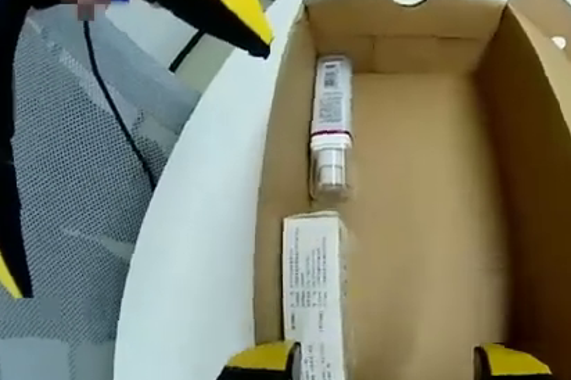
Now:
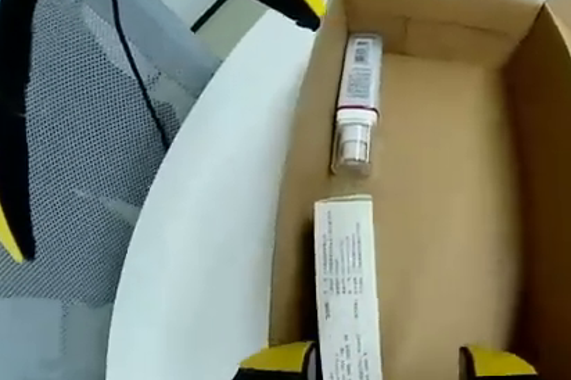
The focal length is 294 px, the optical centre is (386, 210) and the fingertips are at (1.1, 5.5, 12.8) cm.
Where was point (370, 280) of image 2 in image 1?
[334, 292]
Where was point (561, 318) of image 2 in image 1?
[552, 315]
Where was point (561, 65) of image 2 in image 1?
[529, 63]
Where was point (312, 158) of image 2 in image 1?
[290, 186]
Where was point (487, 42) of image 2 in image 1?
[456, 49]
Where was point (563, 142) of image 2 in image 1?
[538, 140]
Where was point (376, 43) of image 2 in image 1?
[344, 65]
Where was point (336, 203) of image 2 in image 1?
[303, 219]
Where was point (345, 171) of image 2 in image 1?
[324, 196]
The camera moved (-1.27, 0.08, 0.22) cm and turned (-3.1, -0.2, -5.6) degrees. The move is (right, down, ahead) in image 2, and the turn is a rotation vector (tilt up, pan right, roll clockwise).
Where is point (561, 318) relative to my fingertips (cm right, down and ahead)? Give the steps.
Match in image 1: (552, 315)
Lens distortion: too large to triangulate
Depth ≈ 14.8 cm
Right of the camera ≈ 10.8 cm
Down from the camera ≈ 6.6 cm
Offset = (right, down, depth) - fingertips = (10.8, 6.6, 14.8) - (1.1, 5.5, 12.8) = (9.7, 1.1, 2.0) cm
Between the fingers? no
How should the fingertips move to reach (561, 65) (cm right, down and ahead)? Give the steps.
Match in image 1: (529, 63)
Lens distortion: too large to triangulate
Depth ≈ 15.2 cm
Right of the camera ≈ 11.7 cm
Down from the camera ≈ -9.7 cm
Offset = (right, down, depth) - fingertips = (11.7, -9.7, 15.2) - (1.1, 5.5, 12.8) = (10.6, -15.2, 2.4) cm
Between the fingers? no
